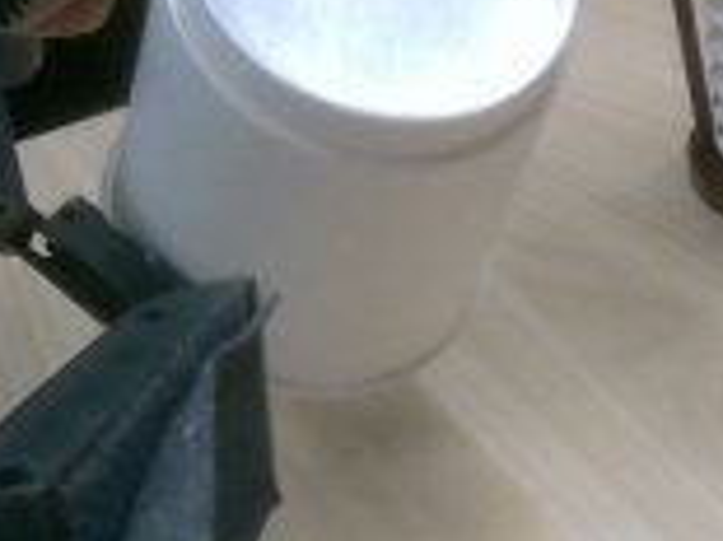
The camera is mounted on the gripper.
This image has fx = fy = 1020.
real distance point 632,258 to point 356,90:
21 centimetres
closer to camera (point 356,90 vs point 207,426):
Point 207,426
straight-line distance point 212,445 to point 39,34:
19 centimetres
